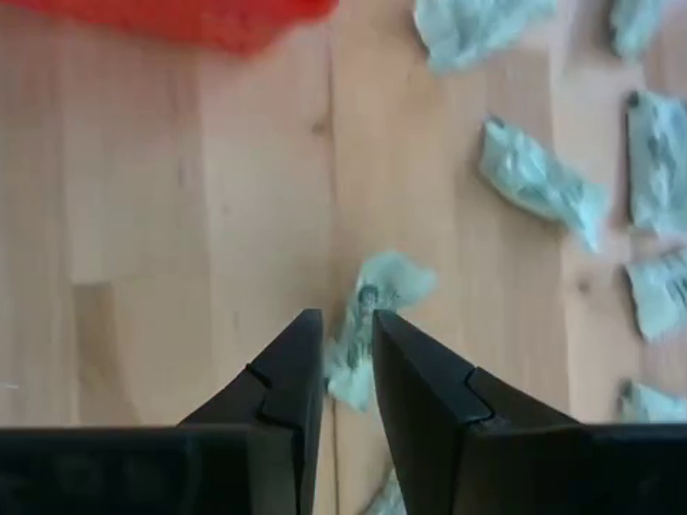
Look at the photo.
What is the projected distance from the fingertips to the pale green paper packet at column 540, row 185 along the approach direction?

Projected onto the approach axis, the distance from the fingertips to the pale green paper packet at column 540, row 185 comes to 7.4 centimetres.

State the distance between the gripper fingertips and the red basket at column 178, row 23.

The Euclidean distance from the gripper fingertips to the red basket is 11.4 centimetres.

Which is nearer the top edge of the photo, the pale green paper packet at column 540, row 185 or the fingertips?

The pale green paper packet at column 540, row 185 is closer to the top edge than the fingertips.

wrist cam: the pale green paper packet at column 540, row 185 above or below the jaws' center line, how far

On the wrist cam picture, the pale green paper packet at column 540, row 185 is away from where the fingers aim, vertically, by 1.9 centimetres up.

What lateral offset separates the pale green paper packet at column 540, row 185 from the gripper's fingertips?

The TCP must translate sideways to align with the pale green paper packet at column 540, row 185, by 7.3 centimetres to the right.

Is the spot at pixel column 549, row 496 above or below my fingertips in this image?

The spot at pixel column 549, row 496 appears below the fingertips in the image.

